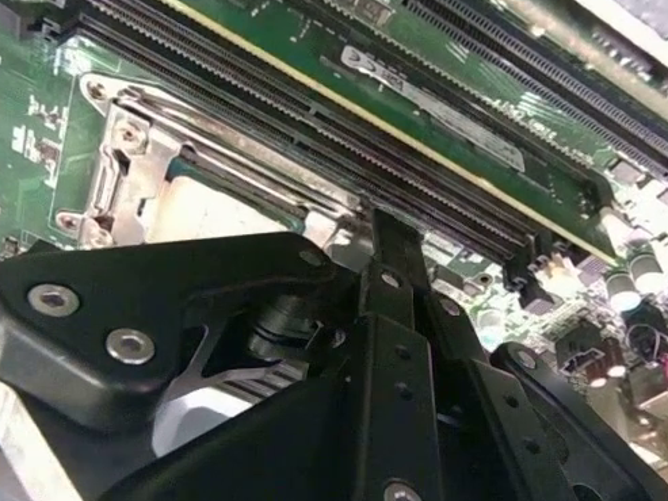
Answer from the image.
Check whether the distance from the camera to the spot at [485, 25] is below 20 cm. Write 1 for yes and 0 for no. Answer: 1
